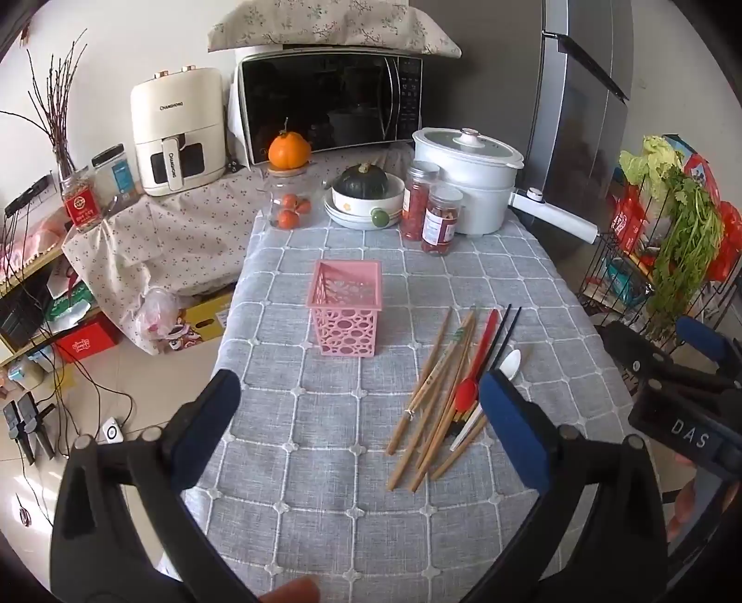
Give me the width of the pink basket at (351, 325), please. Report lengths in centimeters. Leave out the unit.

7.4

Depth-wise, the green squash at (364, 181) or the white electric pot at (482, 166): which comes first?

white electric pot

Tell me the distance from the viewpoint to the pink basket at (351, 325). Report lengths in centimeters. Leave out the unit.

30.8

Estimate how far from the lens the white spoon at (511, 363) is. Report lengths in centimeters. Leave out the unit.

32.6

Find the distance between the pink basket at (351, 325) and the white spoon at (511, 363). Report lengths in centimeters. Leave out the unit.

21.5

